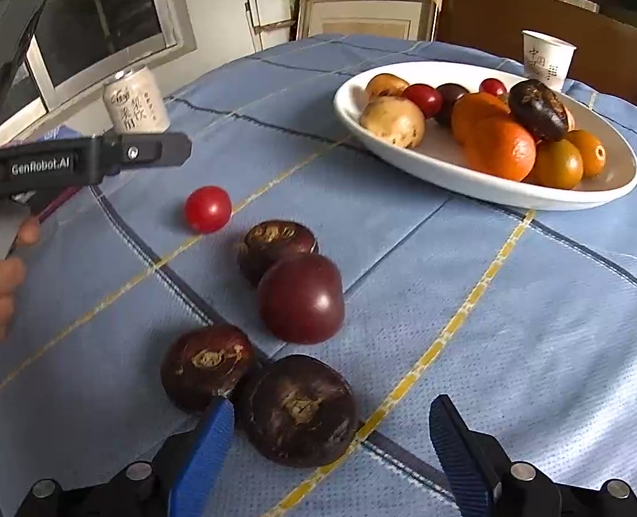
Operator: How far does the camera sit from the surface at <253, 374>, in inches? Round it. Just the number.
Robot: 5
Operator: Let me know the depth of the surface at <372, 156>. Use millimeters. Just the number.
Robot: 259
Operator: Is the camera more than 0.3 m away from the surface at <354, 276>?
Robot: No.
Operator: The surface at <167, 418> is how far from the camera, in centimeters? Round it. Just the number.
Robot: 13
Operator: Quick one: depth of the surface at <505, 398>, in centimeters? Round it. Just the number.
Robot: 12
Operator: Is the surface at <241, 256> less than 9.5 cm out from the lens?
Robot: No.
